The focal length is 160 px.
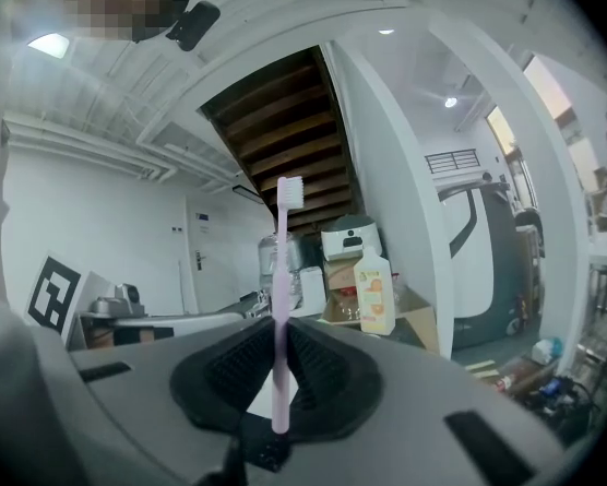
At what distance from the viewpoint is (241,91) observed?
1140 mm

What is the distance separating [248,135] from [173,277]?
210.0 centimetres

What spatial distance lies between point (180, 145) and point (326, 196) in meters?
2.086

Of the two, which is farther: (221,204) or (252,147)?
(221,204)

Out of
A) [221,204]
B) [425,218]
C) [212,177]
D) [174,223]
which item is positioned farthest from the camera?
[221,204]

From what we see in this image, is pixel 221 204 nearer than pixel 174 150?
No

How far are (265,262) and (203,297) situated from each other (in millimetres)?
1518

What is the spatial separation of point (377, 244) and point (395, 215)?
1.206ft

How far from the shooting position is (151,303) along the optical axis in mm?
1492

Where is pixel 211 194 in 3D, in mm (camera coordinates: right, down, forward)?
(-1813, -952, 2891)

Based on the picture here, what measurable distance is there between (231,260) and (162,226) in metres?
1.541

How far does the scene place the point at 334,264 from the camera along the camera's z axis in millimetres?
1214

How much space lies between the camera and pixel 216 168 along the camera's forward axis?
219.9 cm

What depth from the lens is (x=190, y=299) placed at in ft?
6.798

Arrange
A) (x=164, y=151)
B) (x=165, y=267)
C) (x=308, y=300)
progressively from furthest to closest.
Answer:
(x=165, y=267)
(x=164, y=151)
(x=308, y=300)

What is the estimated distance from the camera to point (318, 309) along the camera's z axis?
118.1 centimetres

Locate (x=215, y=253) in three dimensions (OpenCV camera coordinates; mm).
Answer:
(-1607, 208, 2777)

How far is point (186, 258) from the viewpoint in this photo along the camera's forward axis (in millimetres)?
2159

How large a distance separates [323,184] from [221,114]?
1.464 meters

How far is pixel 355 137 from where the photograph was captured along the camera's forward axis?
162.0 centimetres

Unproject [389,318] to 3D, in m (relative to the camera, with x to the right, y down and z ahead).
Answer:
(0.247, 0.215, 0.427)

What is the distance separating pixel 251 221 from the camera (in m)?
3.980

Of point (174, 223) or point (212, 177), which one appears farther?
point (212, 177)
